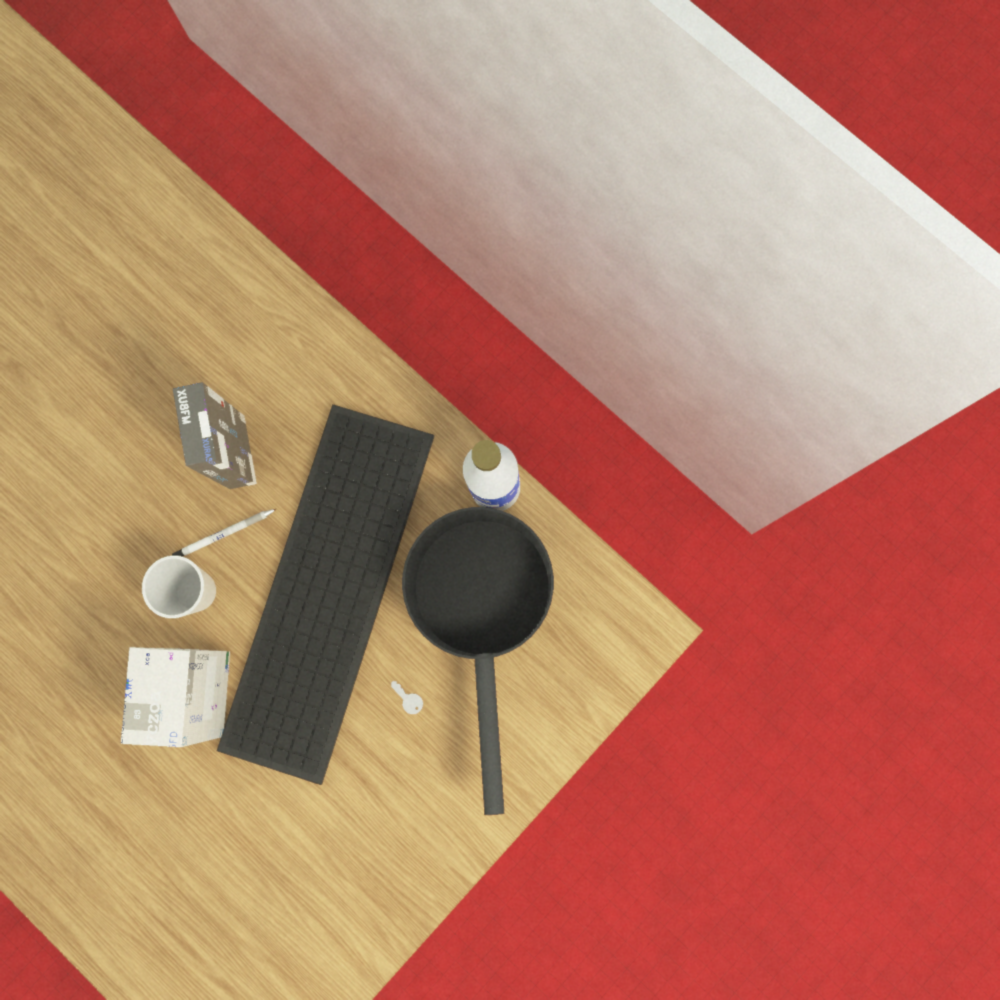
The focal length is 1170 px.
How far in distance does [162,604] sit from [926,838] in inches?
54.86

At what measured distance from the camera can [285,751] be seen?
4.495 feet

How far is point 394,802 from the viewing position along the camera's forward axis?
137.4 centimetres

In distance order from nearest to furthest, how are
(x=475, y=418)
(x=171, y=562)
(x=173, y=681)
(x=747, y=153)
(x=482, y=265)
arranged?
(x=747, y=153) → (x=173, y=681) → (x=171, y=562) → (x=482, y=265) → (x=475, y=418)

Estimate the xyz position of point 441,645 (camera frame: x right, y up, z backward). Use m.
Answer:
(-0.066, -0.164, -1.321)

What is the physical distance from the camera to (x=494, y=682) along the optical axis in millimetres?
1296

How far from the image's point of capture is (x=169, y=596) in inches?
54.70

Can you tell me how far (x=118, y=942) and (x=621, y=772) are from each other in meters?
0.961

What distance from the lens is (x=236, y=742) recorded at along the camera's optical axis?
137.4 centimetres

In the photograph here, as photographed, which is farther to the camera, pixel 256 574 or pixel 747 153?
pixel 256 574

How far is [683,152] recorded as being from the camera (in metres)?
1.049

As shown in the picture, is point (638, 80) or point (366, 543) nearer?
point (638, 80)

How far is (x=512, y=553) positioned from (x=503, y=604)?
6.2cm

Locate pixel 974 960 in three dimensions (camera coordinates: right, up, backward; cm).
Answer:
(80.9, -78.5, -200.3)

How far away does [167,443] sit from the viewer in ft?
4.731

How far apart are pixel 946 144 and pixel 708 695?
111.8 centimetres

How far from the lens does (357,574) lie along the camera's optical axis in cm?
139.5
